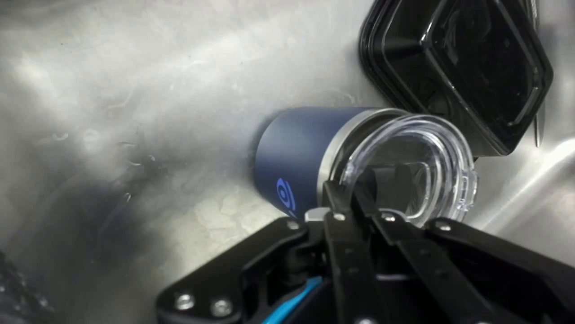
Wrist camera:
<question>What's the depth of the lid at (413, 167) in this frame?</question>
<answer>19.1 centimeters</answer>
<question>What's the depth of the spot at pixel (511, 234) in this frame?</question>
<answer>44.2 centimeters</answer>
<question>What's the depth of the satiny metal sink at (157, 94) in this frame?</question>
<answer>22.1 centimeters</answer>
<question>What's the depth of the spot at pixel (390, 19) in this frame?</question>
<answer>28.8 centimeters</answer>
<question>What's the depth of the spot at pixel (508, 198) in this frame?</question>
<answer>43.8 centimeters</answer>
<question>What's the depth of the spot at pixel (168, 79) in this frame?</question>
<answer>22.3 centimeters</answer>
